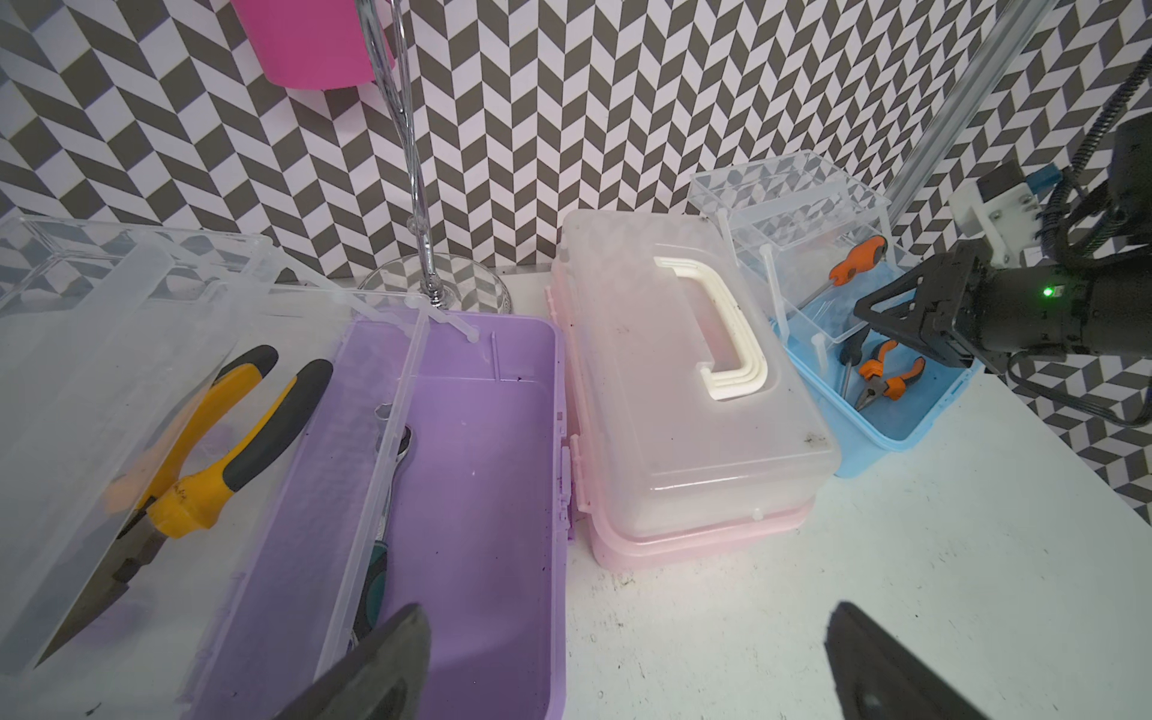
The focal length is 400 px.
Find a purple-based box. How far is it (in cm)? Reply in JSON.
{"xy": [474, 473], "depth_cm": 32.4}
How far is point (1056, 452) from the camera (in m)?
0.48
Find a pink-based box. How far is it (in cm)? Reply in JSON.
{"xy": [686, 542], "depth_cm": 26.6}
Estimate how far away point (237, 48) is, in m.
0.30
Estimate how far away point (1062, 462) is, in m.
0.47
